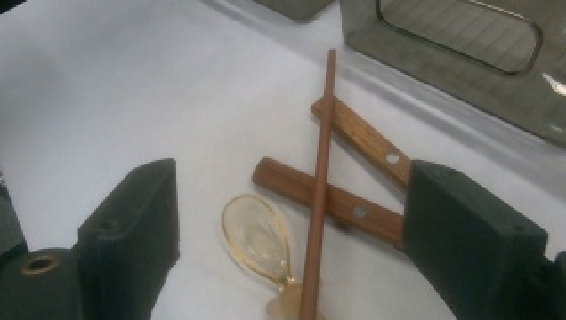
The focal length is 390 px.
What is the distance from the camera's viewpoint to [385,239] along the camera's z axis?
6.99 inches

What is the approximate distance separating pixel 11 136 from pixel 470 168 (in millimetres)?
312

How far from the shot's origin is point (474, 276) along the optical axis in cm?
7.7

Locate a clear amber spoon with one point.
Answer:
(257, 233)

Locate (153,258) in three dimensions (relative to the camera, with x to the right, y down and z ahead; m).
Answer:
(-0.027, 0.021, 0.079)

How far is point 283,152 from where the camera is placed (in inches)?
8.91

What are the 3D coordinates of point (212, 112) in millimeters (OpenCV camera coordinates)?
(-47, -31, 256)

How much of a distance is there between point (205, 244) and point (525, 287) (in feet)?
0.51

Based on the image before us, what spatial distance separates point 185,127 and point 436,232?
7.66 inches

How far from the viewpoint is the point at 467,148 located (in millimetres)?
207

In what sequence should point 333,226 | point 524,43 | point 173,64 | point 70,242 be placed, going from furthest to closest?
point 173,64
point 524,43
point 70,242
point 333,226

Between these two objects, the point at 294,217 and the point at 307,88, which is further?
the point at 307,88

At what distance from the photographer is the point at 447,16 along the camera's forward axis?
26.3cm

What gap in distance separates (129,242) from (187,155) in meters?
0.17

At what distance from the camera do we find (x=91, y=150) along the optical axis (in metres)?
0.26

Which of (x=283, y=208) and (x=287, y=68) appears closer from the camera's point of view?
(x=283, y=208)

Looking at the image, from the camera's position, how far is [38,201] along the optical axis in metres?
0.24

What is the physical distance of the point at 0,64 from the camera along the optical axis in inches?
13.44
